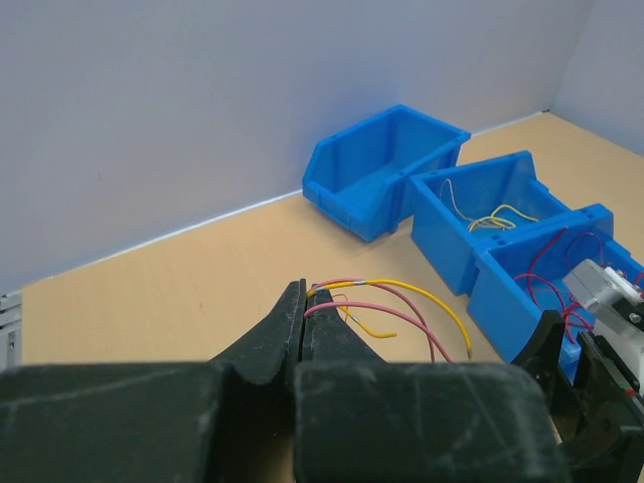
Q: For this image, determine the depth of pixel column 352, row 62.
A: 610 millimeters
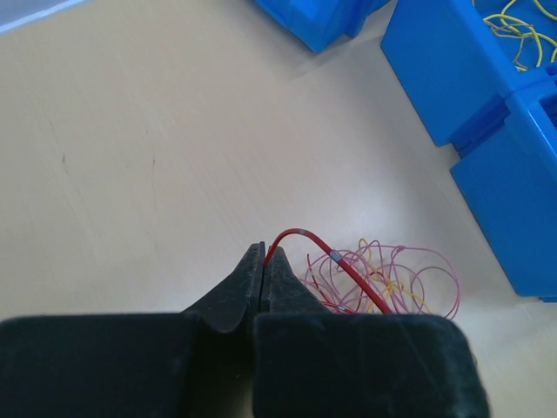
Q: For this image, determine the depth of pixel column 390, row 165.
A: 320 millimeters
